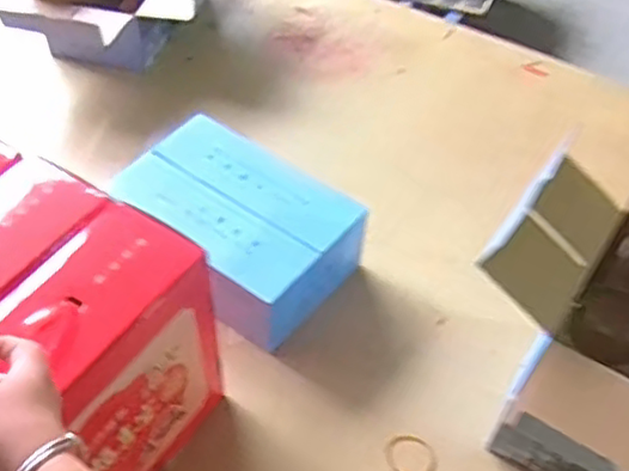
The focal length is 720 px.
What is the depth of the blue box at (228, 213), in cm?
96.5
